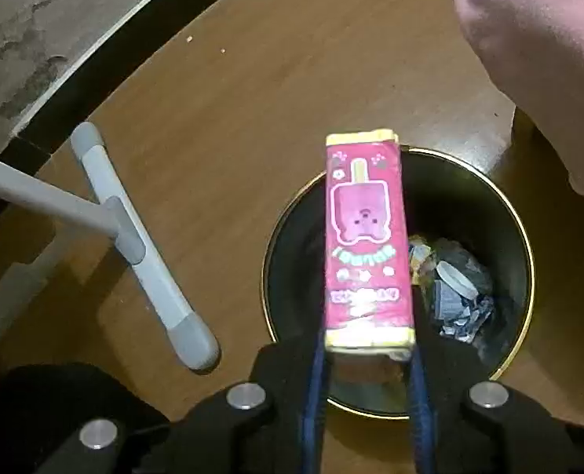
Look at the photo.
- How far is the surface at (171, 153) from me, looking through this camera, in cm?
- 78.7 centimetres.
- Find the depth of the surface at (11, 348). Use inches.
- 32.8 inches.
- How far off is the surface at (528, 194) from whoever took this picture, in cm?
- 60.1 centimetres.
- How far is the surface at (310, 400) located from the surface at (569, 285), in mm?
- 602 millimetres.
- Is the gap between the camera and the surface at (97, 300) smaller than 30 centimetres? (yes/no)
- No.
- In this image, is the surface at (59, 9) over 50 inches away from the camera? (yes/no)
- No.
